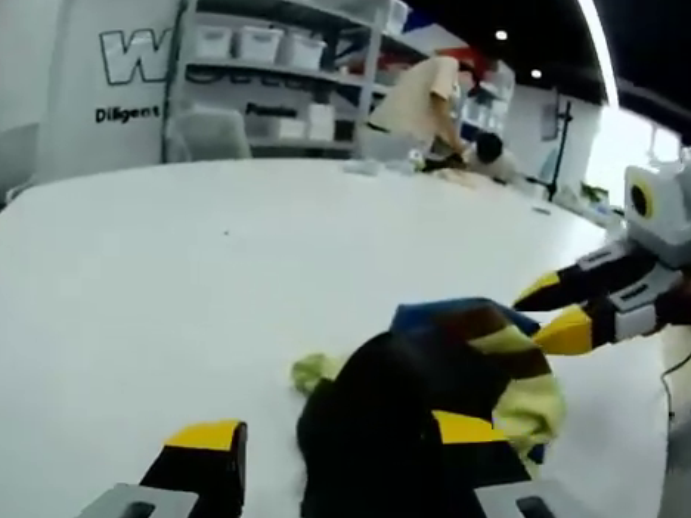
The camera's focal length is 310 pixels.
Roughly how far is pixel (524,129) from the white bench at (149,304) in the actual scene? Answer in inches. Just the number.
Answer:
234.6
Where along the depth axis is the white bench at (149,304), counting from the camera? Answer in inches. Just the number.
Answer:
9.8
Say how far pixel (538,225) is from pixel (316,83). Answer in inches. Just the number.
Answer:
101.0
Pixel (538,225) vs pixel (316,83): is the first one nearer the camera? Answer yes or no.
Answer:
Yes.
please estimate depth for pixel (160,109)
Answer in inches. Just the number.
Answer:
75.9
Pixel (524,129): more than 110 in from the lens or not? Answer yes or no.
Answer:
Yes.
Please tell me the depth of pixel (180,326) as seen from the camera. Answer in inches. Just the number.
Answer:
9.2
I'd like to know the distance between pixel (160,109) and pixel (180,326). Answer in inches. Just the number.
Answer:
96.8
